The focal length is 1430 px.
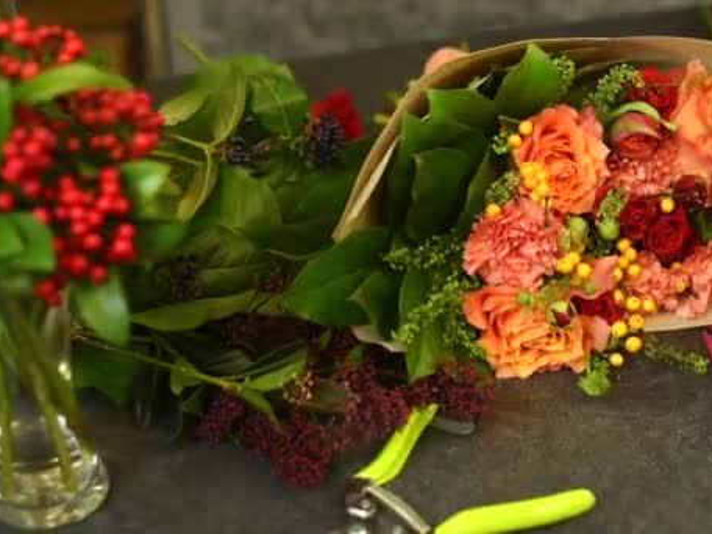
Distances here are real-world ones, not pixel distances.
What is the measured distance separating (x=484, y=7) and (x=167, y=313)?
3.05 ft

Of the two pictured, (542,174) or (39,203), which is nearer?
(39,203)

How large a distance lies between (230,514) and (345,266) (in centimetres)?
16

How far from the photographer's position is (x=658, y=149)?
0.89 meters

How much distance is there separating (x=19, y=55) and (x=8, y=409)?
189 mm

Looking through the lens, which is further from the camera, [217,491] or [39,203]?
[217,491]

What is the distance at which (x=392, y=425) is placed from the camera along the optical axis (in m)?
0.81

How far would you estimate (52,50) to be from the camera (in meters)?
0.69

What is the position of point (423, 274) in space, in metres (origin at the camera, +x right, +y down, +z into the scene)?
(0.04, 0.00, 0.86)

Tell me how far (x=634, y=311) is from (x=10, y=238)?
0.44m

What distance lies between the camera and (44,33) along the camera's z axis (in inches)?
26.7

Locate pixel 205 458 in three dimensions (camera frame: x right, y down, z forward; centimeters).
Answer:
(-9, 11, 84)

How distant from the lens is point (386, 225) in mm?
876

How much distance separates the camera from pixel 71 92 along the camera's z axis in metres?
0.66

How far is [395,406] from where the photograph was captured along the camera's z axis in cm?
81

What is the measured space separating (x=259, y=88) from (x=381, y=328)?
0.20 meters

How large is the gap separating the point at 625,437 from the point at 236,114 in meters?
0.31

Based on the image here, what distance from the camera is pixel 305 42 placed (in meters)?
1.67

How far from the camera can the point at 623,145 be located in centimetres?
88

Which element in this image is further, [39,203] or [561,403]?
[561,403]

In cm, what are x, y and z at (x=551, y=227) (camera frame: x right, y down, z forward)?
(12, -2, 86)
